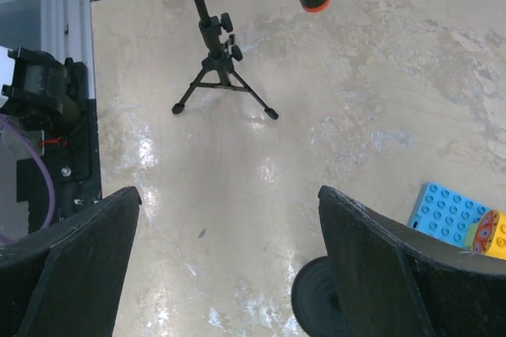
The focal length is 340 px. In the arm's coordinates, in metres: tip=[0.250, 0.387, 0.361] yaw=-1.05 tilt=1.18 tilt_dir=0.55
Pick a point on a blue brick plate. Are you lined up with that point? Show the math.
Blue brick plate: pixel (467, 220)
Spot straight below the gripper: (243, 261)
Error right in the image ≈ 0.297 m
Error up in the image ≈ 0.049 m
Image right, in the arm's axes = (cos(yaw), sin(yaw)) = (cos(-1.05), sin(-1.05)) = (0.498, -0.867)
Image up, in the arm's axes = (-sin(yaw), cos(yaw)) = (0.867, 0.498)
Move = error right × image right + error up × image up = 0.297 × (0.498, -0.867) + 0.049 × (0.867, 0.498) = (0.190, -0.233) m
Target = tip + move = (0.250, 0.387) + (0.190, -0.233) = (0.440, 0.154) m
Distance to move = √(0.190² + (-0.233)²) = 0.301 m
Lined up (within 0.02 m)? 0.301 ≥ 0.02, so no
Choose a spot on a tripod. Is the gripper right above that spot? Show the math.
Tripod: pixel (219, 69)
Spot straight below the gripper: (243, 261)
Error right in the image ≈ -0.027 m
Error up in the image ≈ 0.246 m
Image right, in the arm's axes = (cos(yaw), sin(yaw)) = (cos(-1.05), sin(-1.05)) = (0.498, -0.867)
Image up, in the arm's axes = (-sin(yaw), cos(yaw)) = (0.867, 0.498)
Move = error right × image right + error up × image up = -0.027 × (0.498, -0.867) + 0.246 × (0.867, 0.498) = (0.200, 0.146) m
Target = tip + move = (0.250, 0.387) + (0.200, 0.146) = (0.450, 0.533) m
Distance to move = √(0.200² + 0.146²) = 0.248 m
Lined up (within 0.02 m)? 0.248 ≥ 0.02, so no
